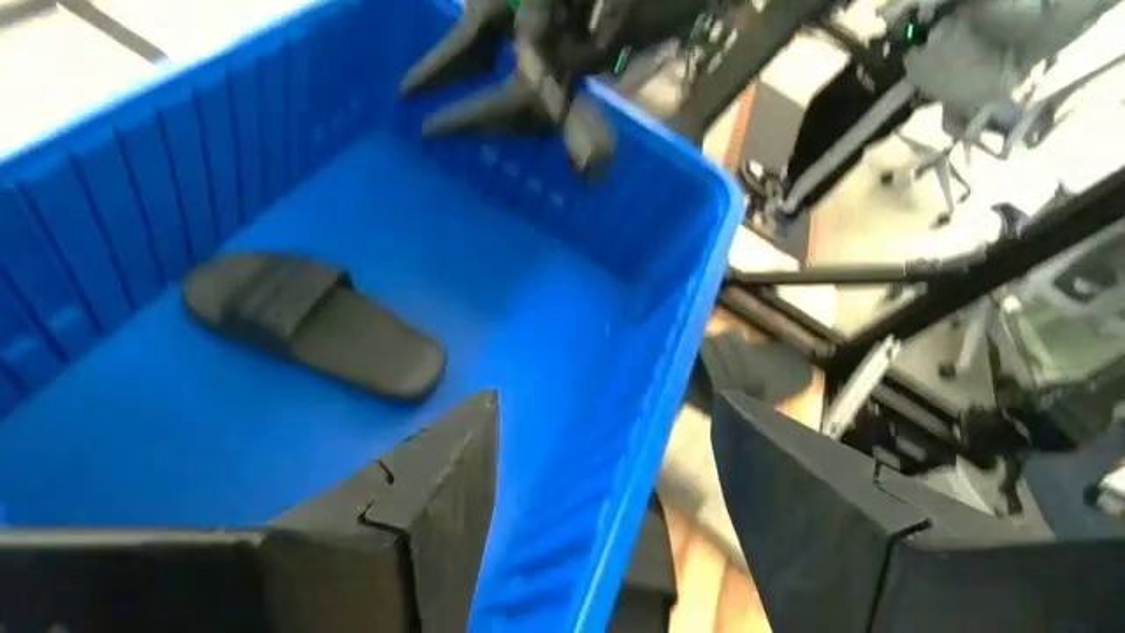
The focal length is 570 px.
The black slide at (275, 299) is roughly 92 mm across.
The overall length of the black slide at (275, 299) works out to 237 mm.
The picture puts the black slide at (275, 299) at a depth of 506 mm.
